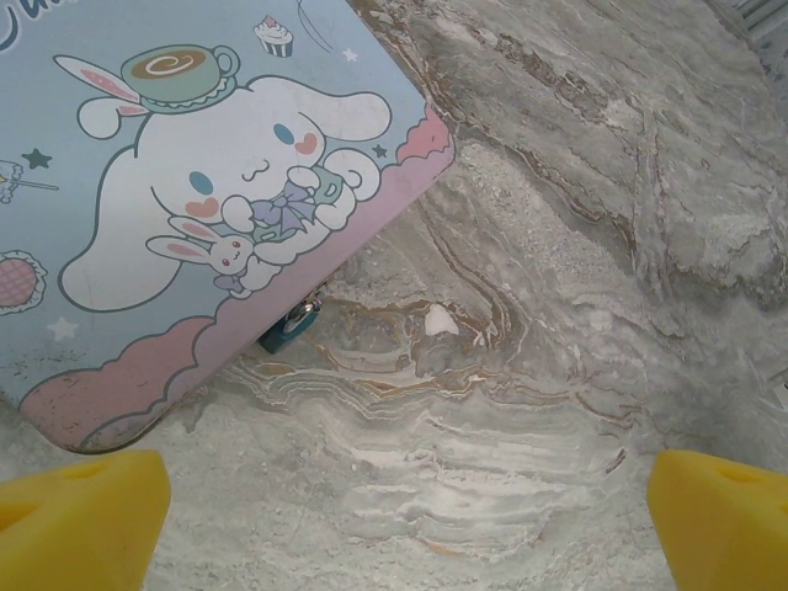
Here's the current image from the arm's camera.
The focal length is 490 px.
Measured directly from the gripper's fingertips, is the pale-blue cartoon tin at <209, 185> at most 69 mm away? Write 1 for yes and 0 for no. 0
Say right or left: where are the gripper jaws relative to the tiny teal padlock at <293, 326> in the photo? Right.
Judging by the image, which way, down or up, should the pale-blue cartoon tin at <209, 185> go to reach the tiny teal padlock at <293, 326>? Down.
